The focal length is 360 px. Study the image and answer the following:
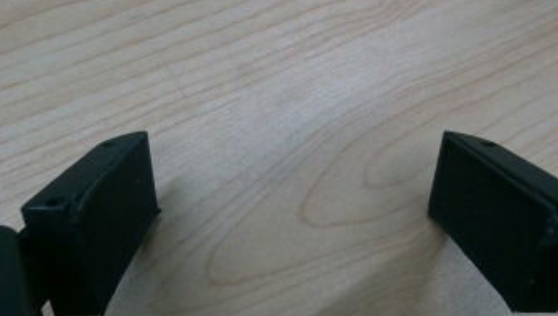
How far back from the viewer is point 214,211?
102 mm

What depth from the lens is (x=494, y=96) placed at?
121 mm

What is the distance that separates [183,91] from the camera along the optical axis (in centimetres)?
11.8

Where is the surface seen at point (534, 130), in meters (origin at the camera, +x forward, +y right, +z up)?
(0.115, 0.082, 0.009)

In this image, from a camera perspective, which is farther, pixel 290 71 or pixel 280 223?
pixel 290 71

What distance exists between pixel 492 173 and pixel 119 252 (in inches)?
3.15

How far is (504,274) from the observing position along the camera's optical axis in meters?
0.073

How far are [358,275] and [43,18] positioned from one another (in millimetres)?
139

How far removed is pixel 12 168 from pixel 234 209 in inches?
2.70

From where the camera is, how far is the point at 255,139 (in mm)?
111

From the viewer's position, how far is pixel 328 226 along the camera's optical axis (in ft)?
0.330

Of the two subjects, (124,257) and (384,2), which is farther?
(384,2)

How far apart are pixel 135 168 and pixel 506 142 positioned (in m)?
0.110

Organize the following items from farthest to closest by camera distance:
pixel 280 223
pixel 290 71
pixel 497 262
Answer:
pixel 290 71
pixel 280 223
pixel 497 262

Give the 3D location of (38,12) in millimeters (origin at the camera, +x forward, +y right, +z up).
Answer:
(130, -88, 54)

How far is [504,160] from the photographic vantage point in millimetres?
75

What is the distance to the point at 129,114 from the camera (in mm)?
114

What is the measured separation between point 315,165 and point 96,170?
60 mm

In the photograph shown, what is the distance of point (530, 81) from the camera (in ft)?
0.406

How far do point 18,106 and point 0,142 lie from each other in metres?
0.013

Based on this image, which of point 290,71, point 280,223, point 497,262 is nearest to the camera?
point 497,262

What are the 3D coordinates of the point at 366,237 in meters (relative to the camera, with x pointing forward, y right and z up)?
(0.100, 0.024, -0.022)

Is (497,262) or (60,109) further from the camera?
(60,109)
